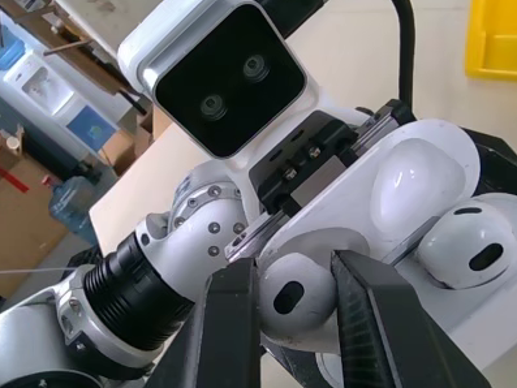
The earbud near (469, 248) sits 11.3 centimetres from the camera.
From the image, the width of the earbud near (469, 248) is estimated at 2.1 centimetres.
